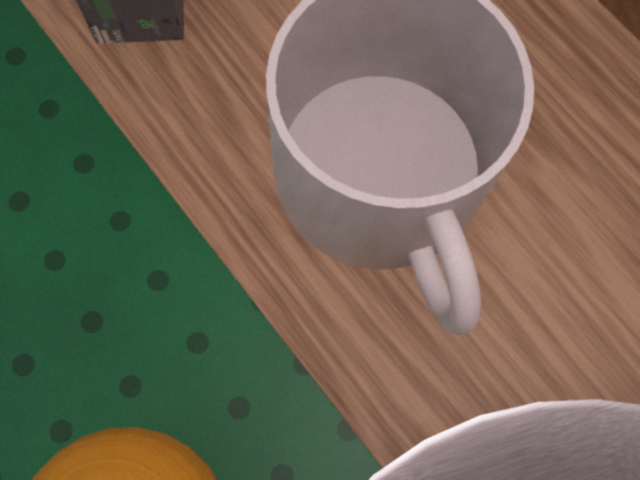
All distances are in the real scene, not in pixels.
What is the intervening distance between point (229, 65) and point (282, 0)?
0.039 meters

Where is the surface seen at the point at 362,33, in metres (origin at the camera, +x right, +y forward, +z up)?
(0.016, 0.300, 0.079)

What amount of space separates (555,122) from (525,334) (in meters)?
0.093

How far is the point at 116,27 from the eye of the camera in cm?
32.9

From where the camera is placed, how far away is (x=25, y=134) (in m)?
0.331

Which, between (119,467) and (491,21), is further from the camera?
(491,21)

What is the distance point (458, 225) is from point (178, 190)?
0.125 metres

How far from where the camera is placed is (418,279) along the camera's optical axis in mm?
293

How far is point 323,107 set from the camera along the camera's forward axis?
0.330 meters

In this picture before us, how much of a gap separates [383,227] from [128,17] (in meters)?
0.145

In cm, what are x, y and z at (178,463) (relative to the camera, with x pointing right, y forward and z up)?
(-4.4, 24.7, -7.0)

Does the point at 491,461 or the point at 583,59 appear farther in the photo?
the point at 583,59

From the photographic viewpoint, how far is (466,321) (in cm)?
25.6

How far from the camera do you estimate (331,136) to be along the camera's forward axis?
326 mm

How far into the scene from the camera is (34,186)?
0.324 m

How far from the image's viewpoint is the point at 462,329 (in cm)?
26.0

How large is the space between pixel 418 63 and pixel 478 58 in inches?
1.42

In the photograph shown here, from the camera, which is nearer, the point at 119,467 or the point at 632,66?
the point at 119,467

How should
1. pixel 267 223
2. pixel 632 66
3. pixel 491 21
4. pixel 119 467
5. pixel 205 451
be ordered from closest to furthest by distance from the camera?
pixel 119 467 < pixel 491 21 < pixel 205 451 < pixel 267 223 < pixel 632 66

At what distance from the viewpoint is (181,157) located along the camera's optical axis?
32.7cm

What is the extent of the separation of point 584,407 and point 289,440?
0.354ft

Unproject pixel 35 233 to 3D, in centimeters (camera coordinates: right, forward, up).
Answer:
(-11.5, 31.9, 0.3)

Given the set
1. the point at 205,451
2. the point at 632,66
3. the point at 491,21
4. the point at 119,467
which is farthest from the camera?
the point at 632,66
